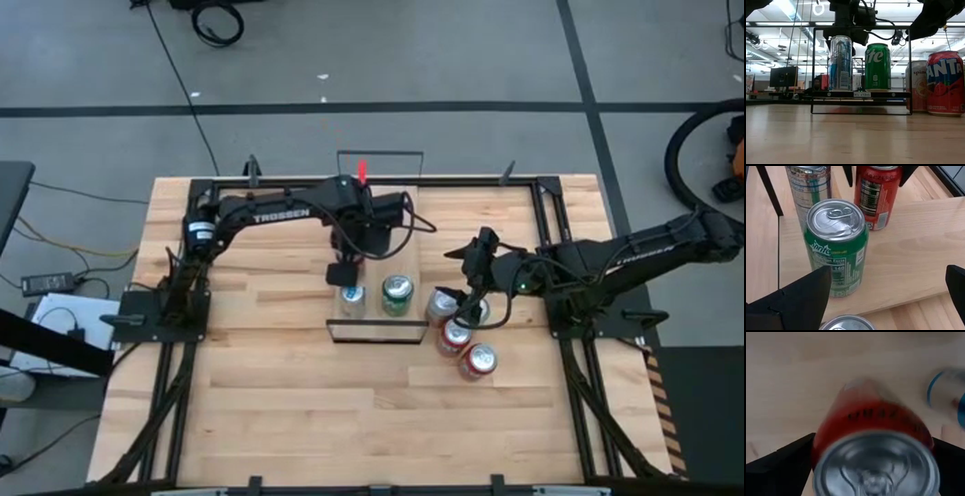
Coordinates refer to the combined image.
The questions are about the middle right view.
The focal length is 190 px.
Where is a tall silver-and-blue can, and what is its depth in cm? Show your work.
Location: (809, 183)
Endpoints: (791, 191), (830, 181)
Span in pixels = sqrt((830 - 791)^2 + (191 - 181)^2) = 40 px
Actual span: about 5.0 cm
Depth = focal length * actual span / span in pixels = 190 * 5.0 / 40 = 23.8 cm
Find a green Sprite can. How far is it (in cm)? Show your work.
Location: (836, 250)
Endpoints: (805, 243), (866, 252)
Span in pixels = sqrt((866 - 805)^2 + (252 - 243)^2) = 62 px
Actual span: about 5.9 cm
Depth = focal length * actual span / span in pixels = 190 * 5.9 / 62 = 18.1 cm
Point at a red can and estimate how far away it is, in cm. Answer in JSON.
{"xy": [877, 189], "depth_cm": 26.0}
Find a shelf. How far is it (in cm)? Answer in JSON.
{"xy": [938, 244], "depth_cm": 34.0}
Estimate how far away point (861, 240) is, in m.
0.181
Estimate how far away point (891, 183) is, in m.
0.258
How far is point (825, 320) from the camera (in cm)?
23.9
